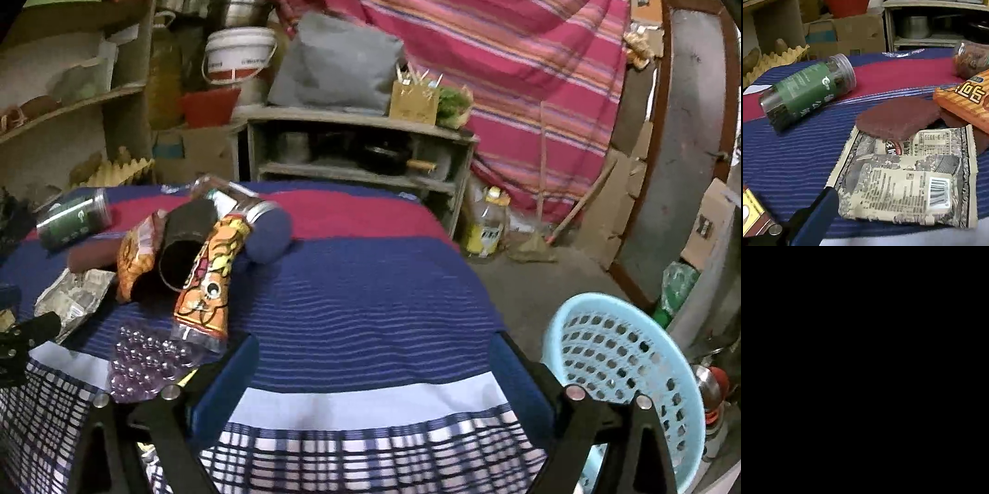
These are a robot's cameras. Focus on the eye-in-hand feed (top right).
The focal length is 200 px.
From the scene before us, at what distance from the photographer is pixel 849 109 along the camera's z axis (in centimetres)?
25.7

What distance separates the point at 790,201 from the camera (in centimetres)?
16.8

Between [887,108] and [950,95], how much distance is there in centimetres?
6.7

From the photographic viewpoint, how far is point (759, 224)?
131mm

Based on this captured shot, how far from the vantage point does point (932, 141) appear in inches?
6.48

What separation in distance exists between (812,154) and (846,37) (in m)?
0.67

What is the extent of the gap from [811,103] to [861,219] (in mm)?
159

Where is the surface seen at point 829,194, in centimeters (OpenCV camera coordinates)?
(-2.1, 3.7, 10.2)

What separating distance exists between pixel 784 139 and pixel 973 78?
22.7cm

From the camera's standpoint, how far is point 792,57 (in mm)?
718

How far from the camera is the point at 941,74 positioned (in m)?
0.28

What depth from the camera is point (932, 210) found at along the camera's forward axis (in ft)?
0.41

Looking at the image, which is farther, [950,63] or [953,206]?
[950,63]

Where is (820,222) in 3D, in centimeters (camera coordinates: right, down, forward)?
(-2.5, 4.7, 8.8)

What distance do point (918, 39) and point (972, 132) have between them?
86.2cm

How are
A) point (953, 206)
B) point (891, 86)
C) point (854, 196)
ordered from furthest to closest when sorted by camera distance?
point (891, 86), point (854, 196), point (953, 206)

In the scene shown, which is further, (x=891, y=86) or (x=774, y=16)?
(x=774, y=16)

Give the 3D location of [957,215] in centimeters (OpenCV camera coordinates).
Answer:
(6.0, 6.4, 11.7)

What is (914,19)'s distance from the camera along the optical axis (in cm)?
84.6

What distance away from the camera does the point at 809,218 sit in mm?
81

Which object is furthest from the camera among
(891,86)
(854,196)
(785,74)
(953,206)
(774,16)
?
(774,16)

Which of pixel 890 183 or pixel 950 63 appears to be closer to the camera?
pixel 890 183

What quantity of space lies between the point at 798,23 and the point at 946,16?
686mm
